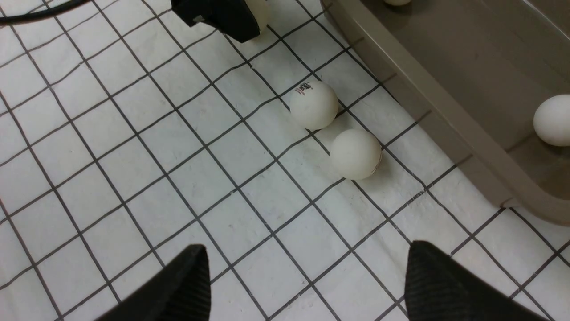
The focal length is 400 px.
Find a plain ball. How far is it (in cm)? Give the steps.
Location: (355, 148)
Endpoints: (332, 142), (378, 165)
Size in the image = sqrt((378 - 332)^2 + (165 - 142)^2) = 51 px
Real size: about 3.9 cm
Distance from the camera = focal length * real size / size in the image = 400 * 3.9 / 51 = 30.6 cm
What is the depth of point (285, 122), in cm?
35.0
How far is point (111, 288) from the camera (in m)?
0.303
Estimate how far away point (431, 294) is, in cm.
9.9
